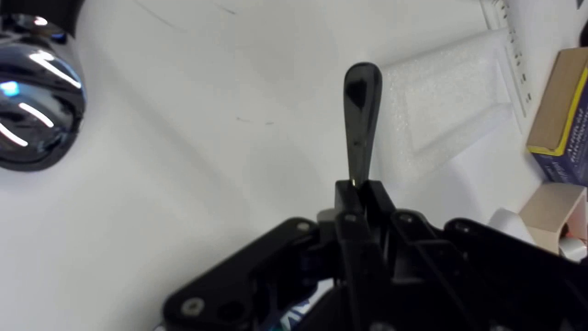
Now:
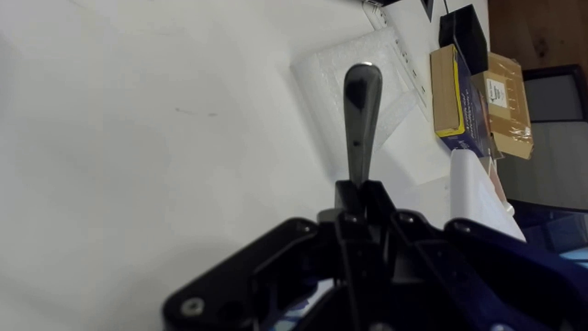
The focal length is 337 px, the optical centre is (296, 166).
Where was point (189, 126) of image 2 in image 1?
[248, 134]
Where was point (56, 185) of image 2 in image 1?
[134, 178]
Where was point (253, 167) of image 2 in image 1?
[298, 173]
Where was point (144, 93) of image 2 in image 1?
[213, 104]
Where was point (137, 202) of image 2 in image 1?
[191, 196]
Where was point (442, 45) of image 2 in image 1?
[581, 43]
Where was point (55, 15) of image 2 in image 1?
[153, 37]
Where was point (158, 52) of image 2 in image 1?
[234, 65]
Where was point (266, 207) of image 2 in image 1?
[301, 209]
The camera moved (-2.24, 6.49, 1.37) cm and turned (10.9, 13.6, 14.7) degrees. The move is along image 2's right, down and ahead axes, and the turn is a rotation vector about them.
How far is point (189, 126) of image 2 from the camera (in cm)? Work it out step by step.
In image 1: (248, 134)
Lens distortion: small
Corrected for the turn = (248, 134) rotated by (-10.9, -13.6, -14.7) degrees = (163, 223)
Parallax in y = 223 − 126 = 97 px
Pixels from centre = 223 − 166 = 57 px
Depth = (focal length × move down − pixels from centre × move ahead) ÷ parallax = (337 × 6.49 − 57 × 1.37) ÷ 97 = (2187.13 − 78.09) ÷ 97 = 2109.04 ÷ 97 = 21.7 cm
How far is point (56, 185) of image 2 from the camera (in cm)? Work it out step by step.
In image 1: (134, 178)
Lens distortion: small
Corrected for the turn = (134, 178) rotated by (-10.9, -13.6, -14.7) degrees = (31, 312)
Parallax in y = 312 − 185 = 127 px
Pixels from centre = 312 − 166 = 146 px
Depth = (focal length × move down − pixels from centre × move ahead) ÷ parallax = (337 × 6.49 − 146 × 1.37) ÷ 127 = (2187.13 − 200.02) ÷ 127 = 1987.11 ÷ 127 = 15.6 cm
